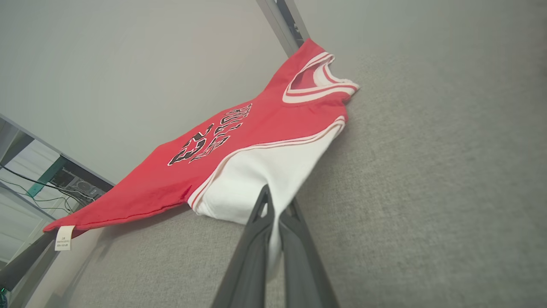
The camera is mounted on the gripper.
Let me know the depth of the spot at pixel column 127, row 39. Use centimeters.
The depth is 55.3 centimeters.
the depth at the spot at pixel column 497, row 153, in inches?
Somewhere near 4.0 inches.
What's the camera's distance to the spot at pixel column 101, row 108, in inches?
Around 27.8 inches.
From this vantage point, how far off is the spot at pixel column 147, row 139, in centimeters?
78.8 centimeters, roughly.
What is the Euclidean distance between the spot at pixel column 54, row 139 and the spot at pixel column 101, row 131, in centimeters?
approx 24.0 centimeters
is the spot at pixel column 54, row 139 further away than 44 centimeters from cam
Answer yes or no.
yes
